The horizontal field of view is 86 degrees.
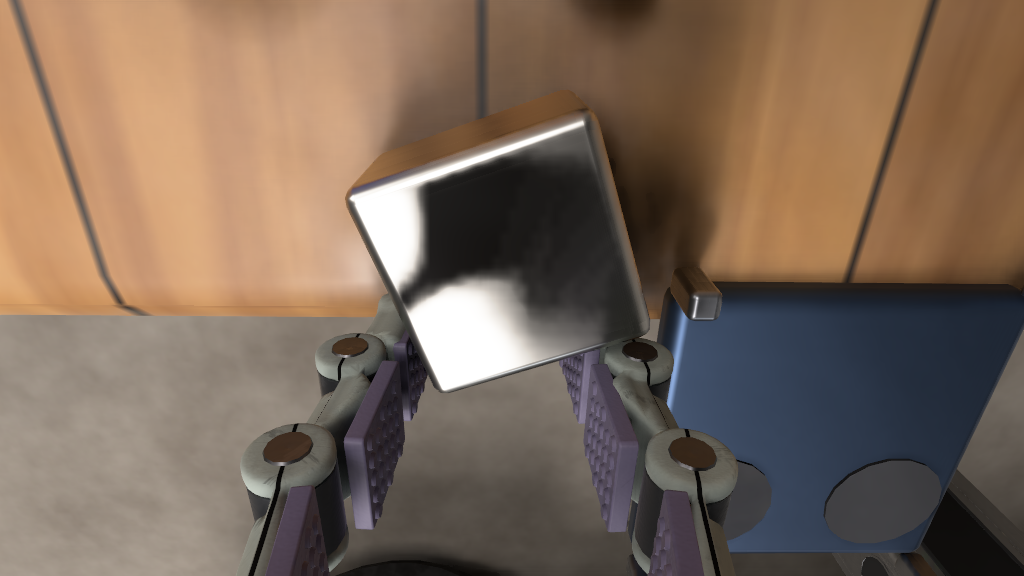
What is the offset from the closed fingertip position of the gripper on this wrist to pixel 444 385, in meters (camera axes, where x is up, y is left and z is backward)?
(-0.003, 0.011, 0.017)

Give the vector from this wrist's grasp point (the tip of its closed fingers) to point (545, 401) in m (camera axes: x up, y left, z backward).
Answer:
(-0.230, -0.077, -1.075)

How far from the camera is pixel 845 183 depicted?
140 mm

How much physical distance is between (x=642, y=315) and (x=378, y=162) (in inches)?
2.57

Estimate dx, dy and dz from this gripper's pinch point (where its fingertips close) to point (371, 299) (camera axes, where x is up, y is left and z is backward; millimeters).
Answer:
(15, 35, -15)

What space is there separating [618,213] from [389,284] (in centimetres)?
4.7

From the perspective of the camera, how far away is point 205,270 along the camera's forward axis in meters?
0.15

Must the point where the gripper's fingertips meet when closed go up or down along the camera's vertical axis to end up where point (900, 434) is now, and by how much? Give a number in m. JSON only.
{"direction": "down", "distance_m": 0.025}

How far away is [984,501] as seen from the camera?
77.6 centimetres

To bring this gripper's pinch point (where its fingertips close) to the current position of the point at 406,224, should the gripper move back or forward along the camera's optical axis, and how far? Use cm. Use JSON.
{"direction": "back", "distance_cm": 3.3}

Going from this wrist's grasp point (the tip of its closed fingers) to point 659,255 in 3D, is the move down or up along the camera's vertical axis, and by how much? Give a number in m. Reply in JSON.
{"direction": "up", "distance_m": 0.027}

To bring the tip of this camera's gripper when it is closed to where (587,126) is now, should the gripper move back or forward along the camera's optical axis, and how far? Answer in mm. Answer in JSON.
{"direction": "back", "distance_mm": 40}

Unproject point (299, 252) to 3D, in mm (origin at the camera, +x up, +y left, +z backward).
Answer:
(9, 55, -145)

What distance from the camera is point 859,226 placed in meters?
0.14

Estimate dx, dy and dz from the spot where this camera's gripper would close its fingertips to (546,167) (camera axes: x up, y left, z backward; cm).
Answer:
(4.1, -1.0, 3.8)

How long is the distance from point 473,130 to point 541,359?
5.1cm

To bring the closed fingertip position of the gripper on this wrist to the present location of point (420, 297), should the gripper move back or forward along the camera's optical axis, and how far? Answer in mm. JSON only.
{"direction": "back", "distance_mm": 27}

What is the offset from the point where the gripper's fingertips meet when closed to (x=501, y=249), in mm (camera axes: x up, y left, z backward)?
(26, -2, 31)

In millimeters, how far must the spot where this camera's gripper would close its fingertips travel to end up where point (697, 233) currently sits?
62

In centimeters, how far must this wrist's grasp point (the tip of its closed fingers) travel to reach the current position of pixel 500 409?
111.0
